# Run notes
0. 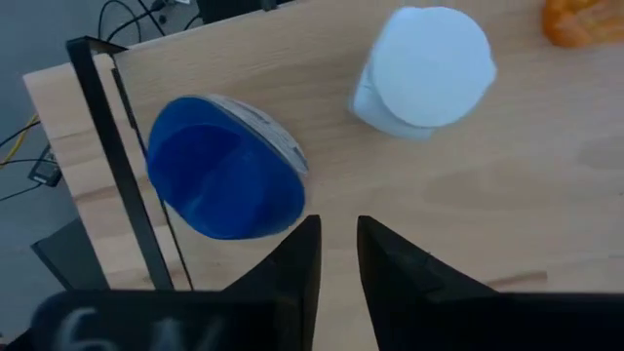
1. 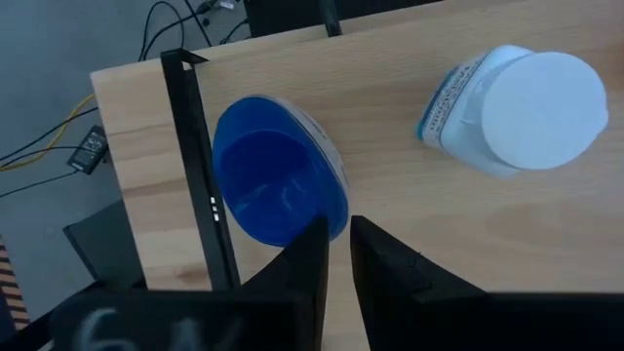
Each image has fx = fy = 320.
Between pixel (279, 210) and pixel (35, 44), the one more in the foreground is pixel (279, 210).
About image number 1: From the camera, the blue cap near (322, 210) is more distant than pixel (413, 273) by 5.0 centimetres.
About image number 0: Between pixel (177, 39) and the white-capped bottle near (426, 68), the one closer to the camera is the white-capped bottle near (426, 68).
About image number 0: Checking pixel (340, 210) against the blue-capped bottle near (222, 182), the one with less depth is the blue-capped bottle near (222, 182).
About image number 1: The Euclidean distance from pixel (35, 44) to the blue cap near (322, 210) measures 166.2 centimetres.
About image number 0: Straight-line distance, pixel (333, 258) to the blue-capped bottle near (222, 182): 12.0 centimetres.
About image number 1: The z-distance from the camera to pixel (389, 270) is 6.9 centimetres.
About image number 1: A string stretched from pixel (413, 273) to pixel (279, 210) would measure 6.1 centimetres.
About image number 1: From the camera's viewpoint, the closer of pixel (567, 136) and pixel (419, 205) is pixel (567, 136).
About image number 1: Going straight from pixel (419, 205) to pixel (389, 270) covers 13.8 centimetres.
